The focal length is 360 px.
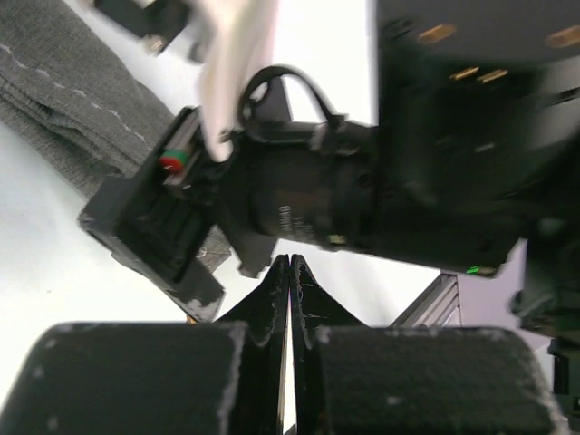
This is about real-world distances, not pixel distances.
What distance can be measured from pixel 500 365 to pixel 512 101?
0.07m

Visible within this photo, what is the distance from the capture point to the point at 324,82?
479 millimetres

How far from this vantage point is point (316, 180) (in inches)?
5.55

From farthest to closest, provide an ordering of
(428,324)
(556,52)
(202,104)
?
(428,324)
(202,104)
(556,52)

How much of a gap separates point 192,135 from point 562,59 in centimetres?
10.7

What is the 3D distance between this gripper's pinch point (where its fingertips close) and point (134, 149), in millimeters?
175

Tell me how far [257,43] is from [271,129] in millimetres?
33

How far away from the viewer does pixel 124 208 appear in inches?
4.54

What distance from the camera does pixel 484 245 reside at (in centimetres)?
12.6

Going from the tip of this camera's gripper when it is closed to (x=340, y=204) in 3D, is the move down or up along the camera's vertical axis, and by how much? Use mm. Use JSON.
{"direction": "up", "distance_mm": 23}

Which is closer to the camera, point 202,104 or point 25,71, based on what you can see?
point 202,104

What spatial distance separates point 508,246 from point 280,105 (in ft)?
0.35

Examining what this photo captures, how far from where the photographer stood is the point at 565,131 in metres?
0.08

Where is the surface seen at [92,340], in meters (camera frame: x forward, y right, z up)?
(0.033, -0.018, -0.011)

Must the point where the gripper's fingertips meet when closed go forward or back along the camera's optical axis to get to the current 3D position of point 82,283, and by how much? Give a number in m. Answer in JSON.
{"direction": "forward", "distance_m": 0.099}

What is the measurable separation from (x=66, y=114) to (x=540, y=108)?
10.17 inches

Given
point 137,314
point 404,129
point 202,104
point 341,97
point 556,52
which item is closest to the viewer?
point 556,52

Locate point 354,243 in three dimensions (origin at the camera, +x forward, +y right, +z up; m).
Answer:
(0.147, 0.027, -0.010)

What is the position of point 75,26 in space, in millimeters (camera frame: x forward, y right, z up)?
(250, -153, 137)

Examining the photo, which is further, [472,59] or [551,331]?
[551,331]

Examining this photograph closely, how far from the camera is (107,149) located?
0.25 m

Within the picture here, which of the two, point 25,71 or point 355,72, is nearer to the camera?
point 25,71

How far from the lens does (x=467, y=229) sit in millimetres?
126

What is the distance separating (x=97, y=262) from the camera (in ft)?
0.84

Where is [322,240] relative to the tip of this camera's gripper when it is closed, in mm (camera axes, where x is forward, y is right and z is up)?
(4, 16, 8)

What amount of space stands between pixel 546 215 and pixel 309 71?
0.40m

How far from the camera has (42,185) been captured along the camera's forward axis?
234 millimetres
